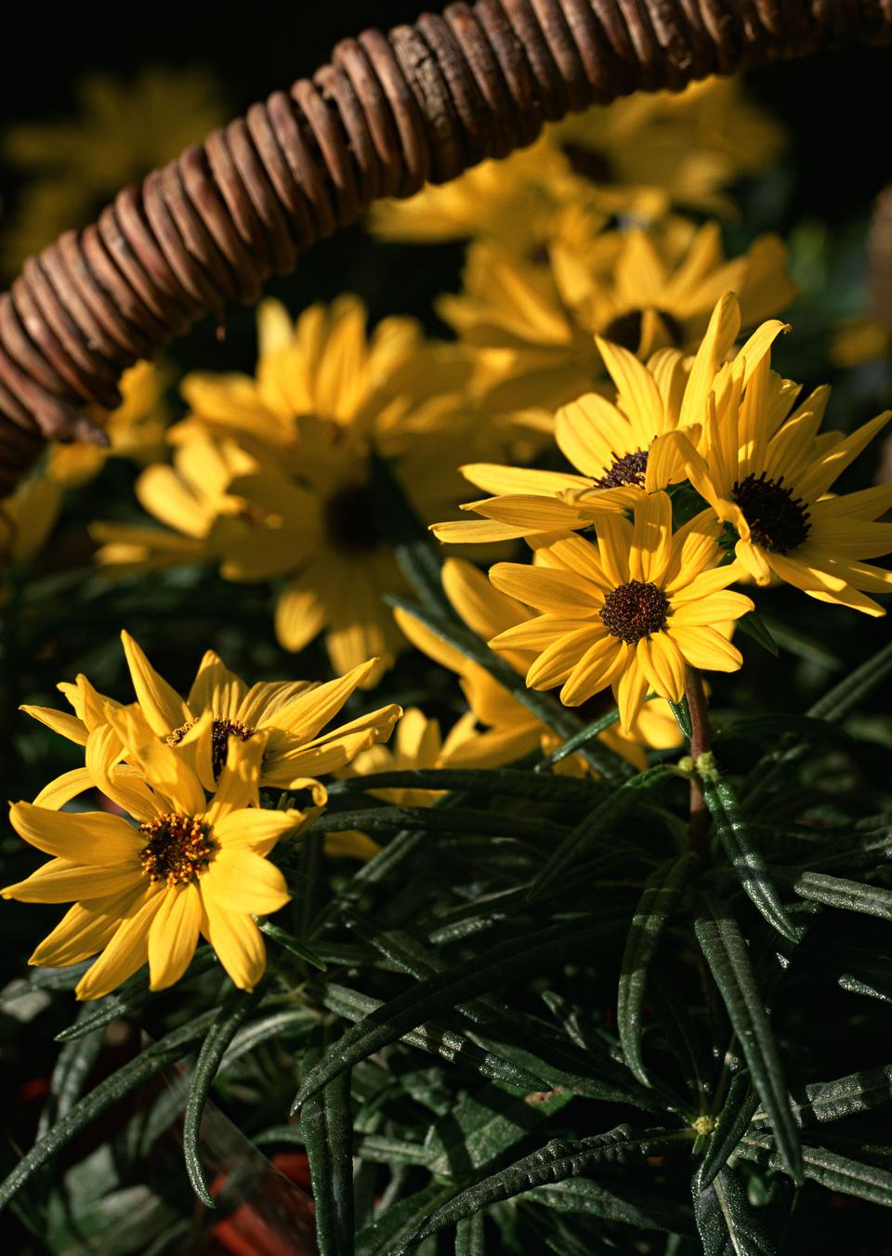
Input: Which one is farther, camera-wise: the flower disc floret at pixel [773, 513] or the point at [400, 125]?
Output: the point at [400, 125]
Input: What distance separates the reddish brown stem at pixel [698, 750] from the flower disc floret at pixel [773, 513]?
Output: about 4.9 cm
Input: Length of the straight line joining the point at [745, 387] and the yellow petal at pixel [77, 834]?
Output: about 14.6 cm
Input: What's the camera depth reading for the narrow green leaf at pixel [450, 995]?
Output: about 34.5 cm
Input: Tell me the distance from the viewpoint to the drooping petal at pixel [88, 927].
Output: about 34.3 cm
